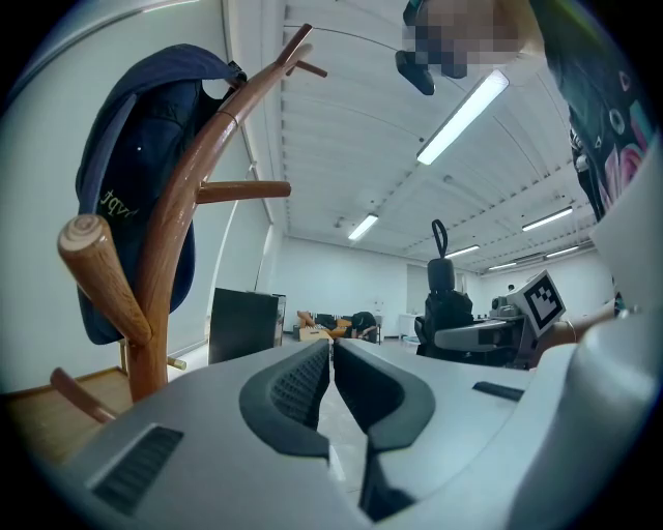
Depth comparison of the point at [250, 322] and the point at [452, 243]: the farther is the point at [452, 243].
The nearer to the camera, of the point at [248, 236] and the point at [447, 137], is the point at [447, 137].
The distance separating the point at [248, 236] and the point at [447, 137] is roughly 2.73 m.
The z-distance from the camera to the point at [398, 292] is 4.91 m.
